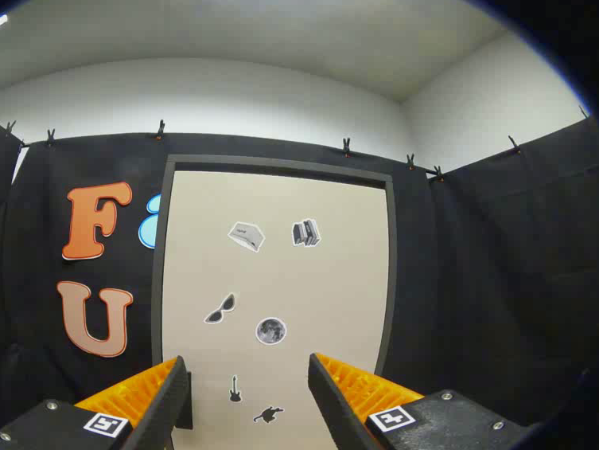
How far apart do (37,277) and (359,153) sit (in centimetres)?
146.8

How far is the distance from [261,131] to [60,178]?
41.11 inches

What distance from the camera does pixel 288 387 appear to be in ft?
1.03

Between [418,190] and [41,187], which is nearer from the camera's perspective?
[41,187]

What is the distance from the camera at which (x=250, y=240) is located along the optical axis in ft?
1.14

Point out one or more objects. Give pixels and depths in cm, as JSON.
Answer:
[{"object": "shoe cabinet", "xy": [277, 305], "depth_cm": 33.7}]

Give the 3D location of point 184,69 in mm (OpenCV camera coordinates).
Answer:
(-683, -1233, 1333)

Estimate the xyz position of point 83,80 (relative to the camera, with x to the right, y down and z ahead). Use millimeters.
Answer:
(-1366, -1236, 1045)

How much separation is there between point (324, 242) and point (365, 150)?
4.633 ft

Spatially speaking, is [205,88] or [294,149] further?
[205,88]

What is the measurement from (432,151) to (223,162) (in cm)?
171.0

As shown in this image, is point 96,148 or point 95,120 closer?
point 96,148

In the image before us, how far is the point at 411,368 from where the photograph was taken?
1019 millimetres

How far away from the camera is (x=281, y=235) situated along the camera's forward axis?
1.175 ft

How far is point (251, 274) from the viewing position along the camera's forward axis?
1.109 feet

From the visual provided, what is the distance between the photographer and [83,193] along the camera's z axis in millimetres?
695

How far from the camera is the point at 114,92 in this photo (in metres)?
1.11

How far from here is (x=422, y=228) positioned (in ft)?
3.92
